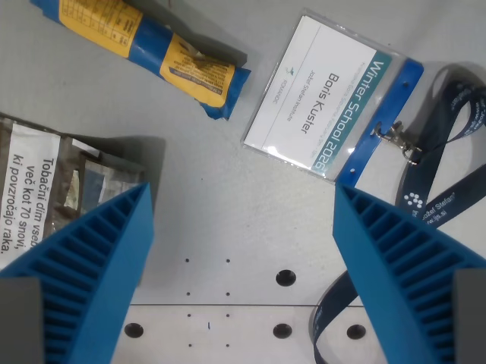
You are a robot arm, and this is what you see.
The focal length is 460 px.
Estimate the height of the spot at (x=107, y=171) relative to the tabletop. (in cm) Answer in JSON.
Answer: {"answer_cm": 2.5}
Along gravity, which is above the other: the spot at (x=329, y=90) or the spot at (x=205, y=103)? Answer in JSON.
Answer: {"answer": "spot at (x=205, y=103)"}
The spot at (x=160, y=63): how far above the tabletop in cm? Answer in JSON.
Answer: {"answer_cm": 3.2}
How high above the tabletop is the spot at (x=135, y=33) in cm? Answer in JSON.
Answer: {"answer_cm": 3.2}
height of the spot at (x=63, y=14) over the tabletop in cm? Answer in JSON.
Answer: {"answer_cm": 2.8}
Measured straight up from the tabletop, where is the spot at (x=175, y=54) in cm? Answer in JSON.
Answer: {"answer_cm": 3.0}
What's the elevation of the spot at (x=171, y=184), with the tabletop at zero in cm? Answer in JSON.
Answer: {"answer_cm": 0.0}
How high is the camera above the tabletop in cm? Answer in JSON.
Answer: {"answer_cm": 34.0}
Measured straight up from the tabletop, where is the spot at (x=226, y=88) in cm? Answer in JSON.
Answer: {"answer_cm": 2.6}
